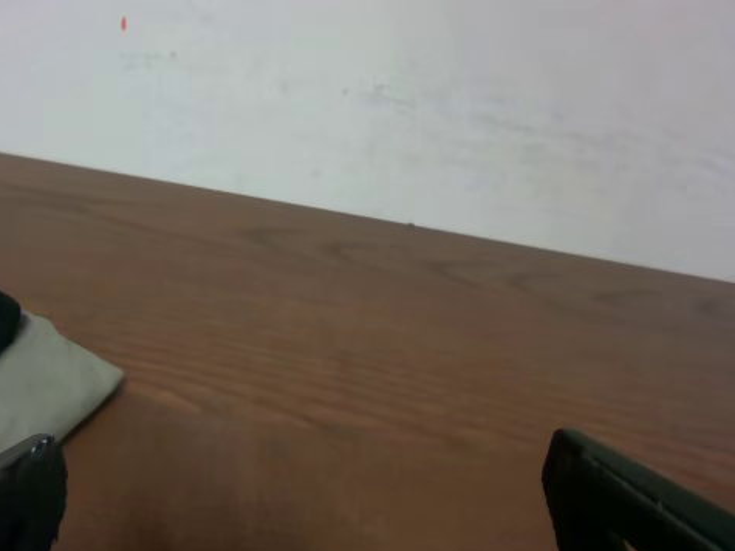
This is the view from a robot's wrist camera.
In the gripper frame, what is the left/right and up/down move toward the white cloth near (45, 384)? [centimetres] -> 13.4 centimetres to the left, then 9.8 centimetres down
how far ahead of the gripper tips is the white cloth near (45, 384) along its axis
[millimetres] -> ~146 millimetres
